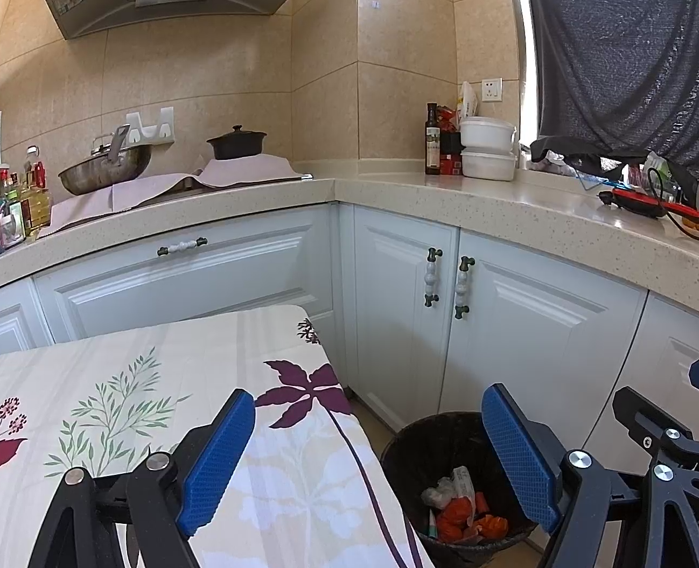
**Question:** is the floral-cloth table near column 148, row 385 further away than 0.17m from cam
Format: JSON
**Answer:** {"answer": true}

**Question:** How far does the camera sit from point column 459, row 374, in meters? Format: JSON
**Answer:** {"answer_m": 0.637}

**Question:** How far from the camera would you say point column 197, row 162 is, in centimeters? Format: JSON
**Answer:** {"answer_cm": 111.2}

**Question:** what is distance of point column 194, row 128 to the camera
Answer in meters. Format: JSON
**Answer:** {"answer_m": 1.061}

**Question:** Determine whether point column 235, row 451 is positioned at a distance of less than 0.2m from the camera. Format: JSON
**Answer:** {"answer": true}

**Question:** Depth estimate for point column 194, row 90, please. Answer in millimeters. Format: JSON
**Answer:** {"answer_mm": 1002}

